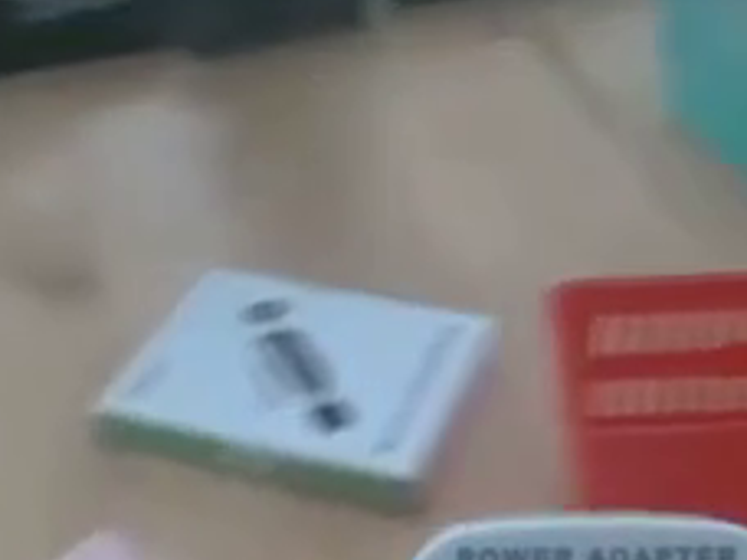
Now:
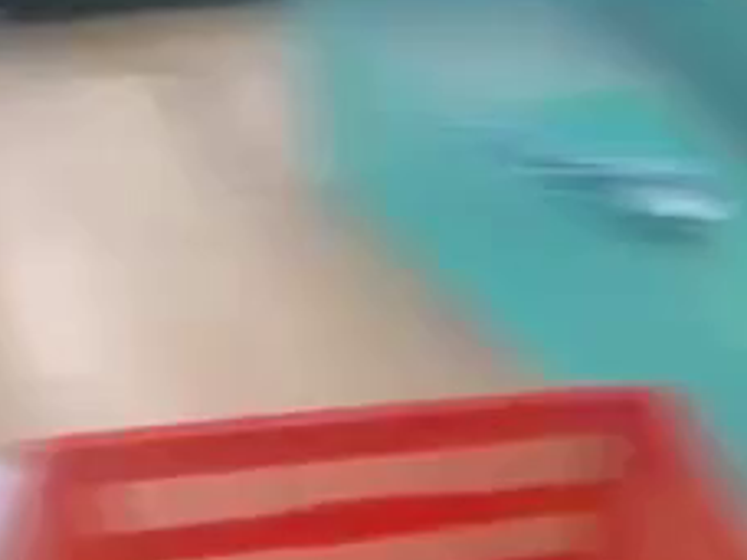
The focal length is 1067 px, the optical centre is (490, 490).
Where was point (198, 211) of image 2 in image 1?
[578, 143]
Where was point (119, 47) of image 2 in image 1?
[493, 17]
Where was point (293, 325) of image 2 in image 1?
[665, 227]
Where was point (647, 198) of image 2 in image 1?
out of view
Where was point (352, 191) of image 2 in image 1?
[696, 124]
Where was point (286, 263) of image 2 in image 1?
[653, 181]
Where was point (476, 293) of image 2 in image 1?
out of view
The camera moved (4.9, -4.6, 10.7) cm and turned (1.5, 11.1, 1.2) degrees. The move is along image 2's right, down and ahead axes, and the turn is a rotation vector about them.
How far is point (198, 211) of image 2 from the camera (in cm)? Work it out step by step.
Same point in image 1: (578, 143)
Lens distortion: small
With the camera's turn undone = (578, 143) rotated by (-1.5, -11.1, -1.2) degrees = (364, 173)
Disparity in x = 364 − 198 = 166 px
Pixels from centre = 364 − 490 = -126 px
Depth = (focal length × move right − pixels from centre × move ahead) / disparity = (1067 × 4.9 − (-126) × 10.7) / 166 = (5228.3 − (-1348.2)) / 166 = 6576.5 / 166 = 39.6 cm
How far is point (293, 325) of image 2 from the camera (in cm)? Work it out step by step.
Same point in image 1: (665, 227)
Lens distortion: small
With the camera's turn undone = (665, 227) rotated by (-1.5, -11.1, -1.2) degrees = (451, 258)
Disparity in x = 451 − 293 = 158 px
Pixels from centre = 451 − 490 = -39 px
Depth = (focal length × move right − pixels from centre × move ahead) / disparity = (1067 × 4.9 − (-39) × 10.7) / 158 = (5228.3 − (-417.3)) / 158 = 5645.6 / 158 = 35.7 cm
